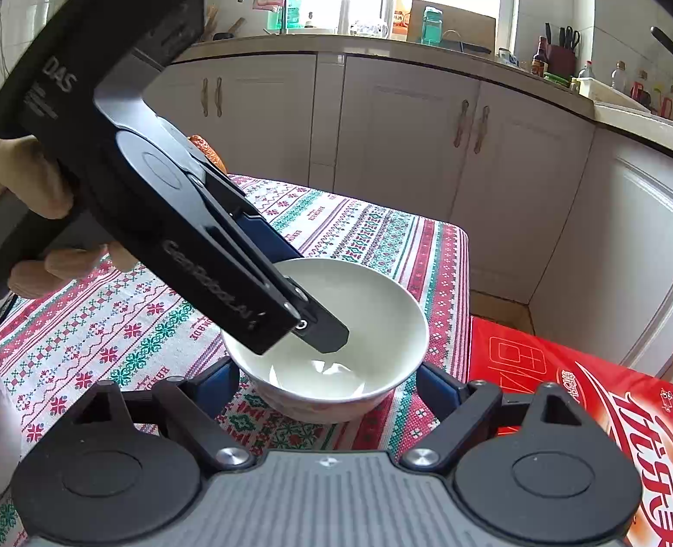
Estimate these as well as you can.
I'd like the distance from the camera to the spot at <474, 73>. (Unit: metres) Estimated at 0.670 metres.
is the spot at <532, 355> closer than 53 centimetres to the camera Yes.
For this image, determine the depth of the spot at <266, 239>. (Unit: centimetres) Maybe 19.5 centimetres.
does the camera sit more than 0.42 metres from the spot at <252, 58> Yes.
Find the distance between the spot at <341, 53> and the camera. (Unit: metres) Depth: 0.757 metres.
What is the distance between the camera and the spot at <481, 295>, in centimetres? Its depth is about 104.5 centimetres.
